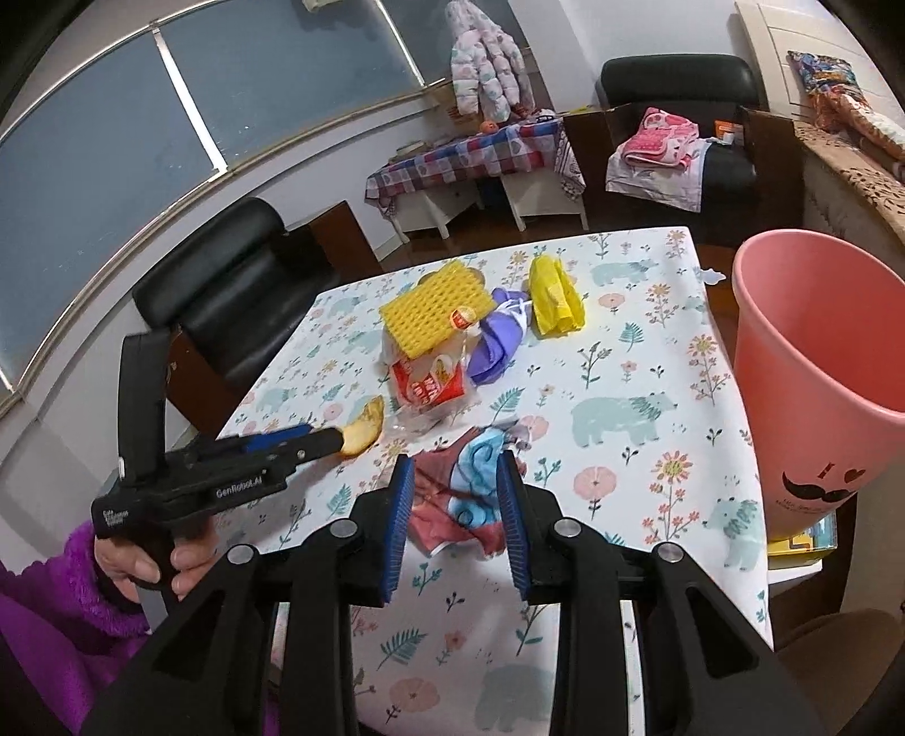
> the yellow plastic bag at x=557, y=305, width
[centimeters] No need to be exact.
4 centimeters or so.
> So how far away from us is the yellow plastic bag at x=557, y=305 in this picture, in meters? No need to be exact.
Close to 0.26 meters.
